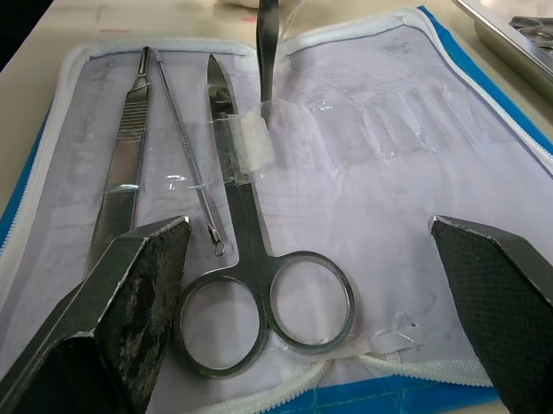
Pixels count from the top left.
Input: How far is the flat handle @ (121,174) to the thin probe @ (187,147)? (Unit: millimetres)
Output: 24
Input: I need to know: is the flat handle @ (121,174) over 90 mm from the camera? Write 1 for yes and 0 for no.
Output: 1
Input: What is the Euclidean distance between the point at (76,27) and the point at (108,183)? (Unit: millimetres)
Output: 130
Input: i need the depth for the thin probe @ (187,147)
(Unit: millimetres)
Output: 124
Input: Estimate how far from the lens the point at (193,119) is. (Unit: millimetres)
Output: 133
